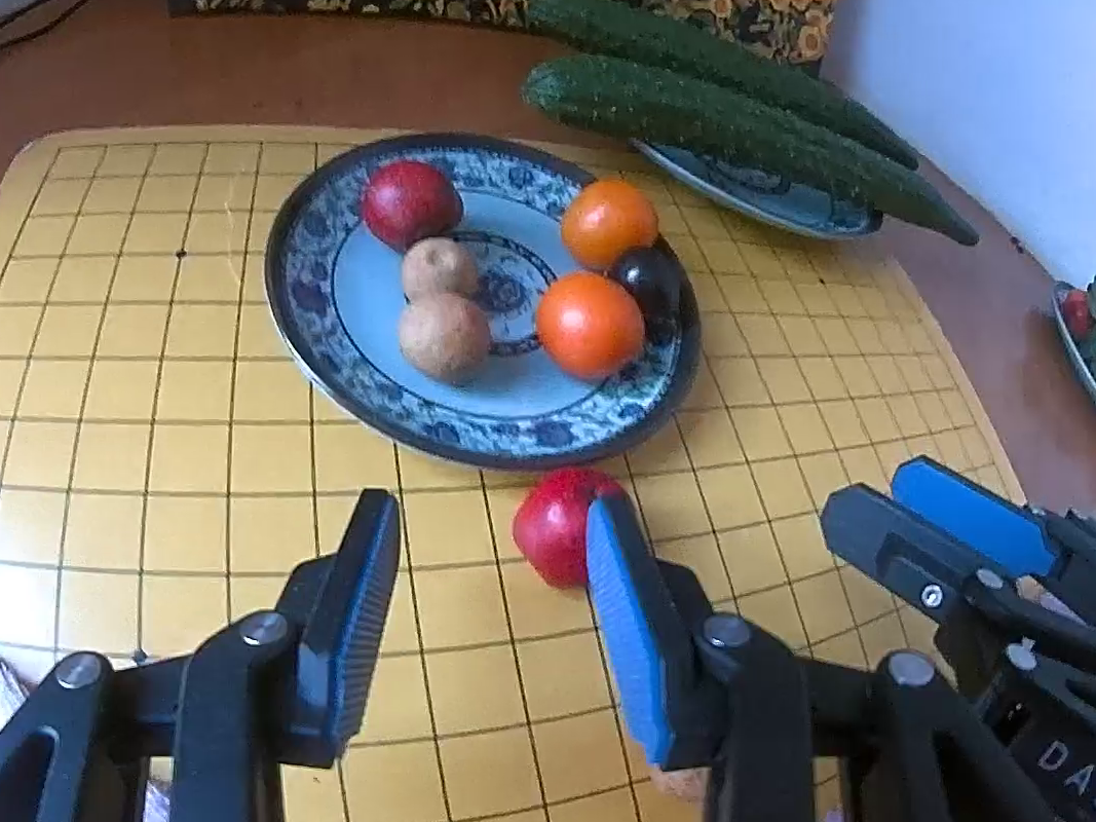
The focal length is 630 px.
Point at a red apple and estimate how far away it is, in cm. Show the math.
Pixel: (552, 519)
Endpoints: (539, 575), (584, 468)
Size in pixels = √((584 - 539)² + (575 - 468)²) = 116 px
Actual size ≈ 2.9 cm
Depth = focal length · actual size / size in pixels = 630 · 2.9 / 116 = 15.8 cm
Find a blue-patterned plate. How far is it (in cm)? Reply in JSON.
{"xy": [523, 413], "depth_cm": 18.6}
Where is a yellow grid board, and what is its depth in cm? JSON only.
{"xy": [117, 463], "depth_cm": 15.0}
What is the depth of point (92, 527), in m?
0.14
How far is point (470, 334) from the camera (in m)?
0.17
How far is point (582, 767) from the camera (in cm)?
13.0
